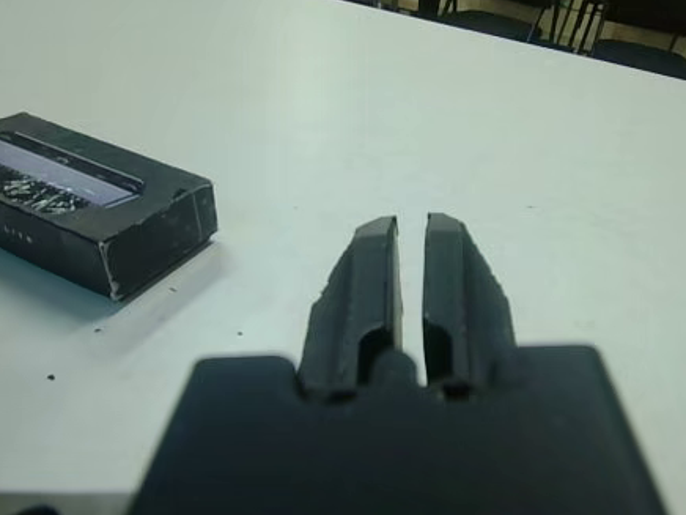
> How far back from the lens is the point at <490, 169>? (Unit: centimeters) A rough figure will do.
29 cm from the camera.
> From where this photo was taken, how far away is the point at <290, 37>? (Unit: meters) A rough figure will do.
It's about 0.50 m away.
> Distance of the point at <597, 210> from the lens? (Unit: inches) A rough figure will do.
It's 10 in away.
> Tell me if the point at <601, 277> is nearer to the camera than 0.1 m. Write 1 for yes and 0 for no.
0
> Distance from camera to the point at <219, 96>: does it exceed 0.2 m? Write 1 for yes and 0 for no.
1
